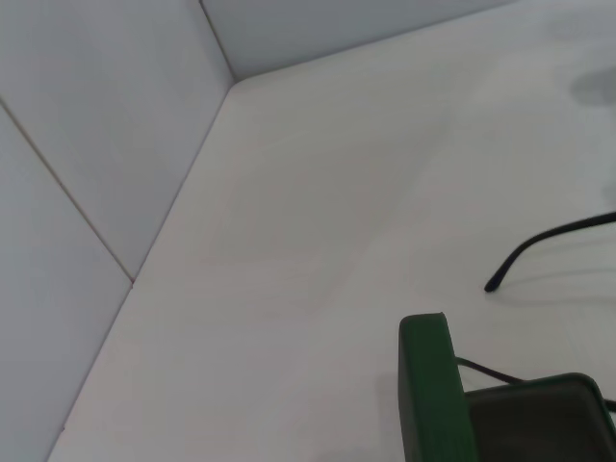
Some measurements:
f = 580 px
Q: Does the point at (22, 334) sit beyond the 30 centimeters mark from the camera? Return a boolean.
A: True
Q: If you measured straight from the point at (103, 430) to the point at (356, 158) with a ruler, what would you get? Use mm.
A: As the crow flies, the point at (103, 430) to the point at (356, 158) is 310 millimeters.
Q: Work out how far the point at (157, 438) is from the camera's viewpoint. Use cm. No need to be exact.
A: Measured from the camera, the point at (157, 438) is 37 centimeters away.
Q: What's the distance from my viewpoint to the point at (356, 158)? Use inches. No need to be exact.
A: From where the picture was taken, the point at (356, 158) is about 21 inches away.
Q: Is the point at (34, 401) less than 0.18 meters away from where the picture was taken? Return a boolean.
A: False
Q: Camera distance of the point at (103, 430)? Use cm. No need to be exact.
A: Looking through the camera, the point at (103, 430) is about 39 centimeters away.
